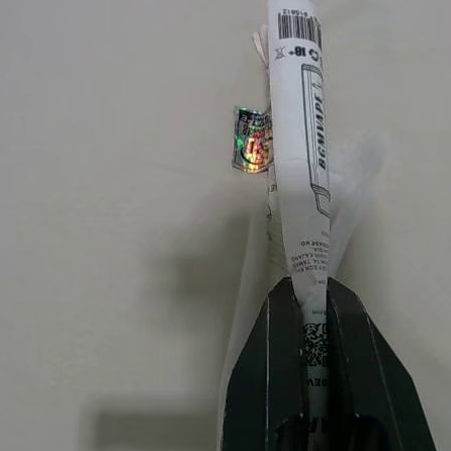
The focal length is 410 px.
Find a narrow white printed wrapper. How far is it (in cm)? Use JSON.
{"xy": [294, 25], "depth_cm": 10.7}
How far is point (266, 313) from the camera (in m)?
0.080
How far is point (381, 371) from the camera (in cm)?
6.9
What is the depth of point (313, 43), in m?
0.109
